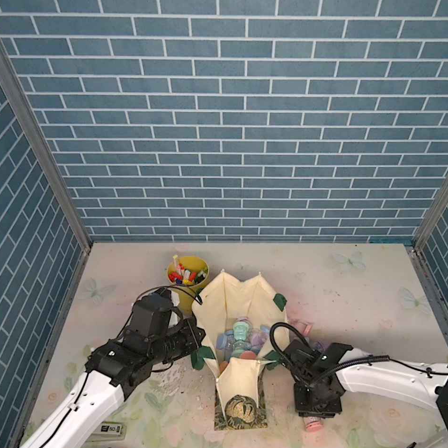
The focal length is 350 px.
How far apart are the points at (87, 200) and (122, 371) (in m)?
0.779
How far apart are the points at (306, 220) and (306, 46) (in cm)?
53.3
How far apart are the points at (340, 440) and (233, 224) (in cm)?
73.4
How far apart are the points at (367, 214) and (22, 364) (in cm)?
112.3
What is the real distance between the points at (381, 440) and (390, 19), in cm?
95.0
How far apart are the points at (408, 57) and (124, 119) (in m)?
0.716
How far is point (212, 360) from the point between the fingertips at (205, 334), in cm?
6.8
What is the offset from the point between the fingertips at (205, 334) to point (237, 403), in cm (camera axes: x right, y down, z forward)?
7.1, 17.0, 3.9
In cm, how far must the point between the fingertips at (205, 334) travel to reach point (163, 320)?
20.0
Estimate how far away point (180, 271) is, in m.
0.983
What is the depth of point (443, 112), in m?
0.922
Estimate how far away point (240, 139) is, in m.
0.968
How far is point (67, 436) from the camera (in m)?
0.450
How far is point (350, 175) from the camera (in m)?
1.066
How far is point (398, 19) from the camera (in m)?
0.756
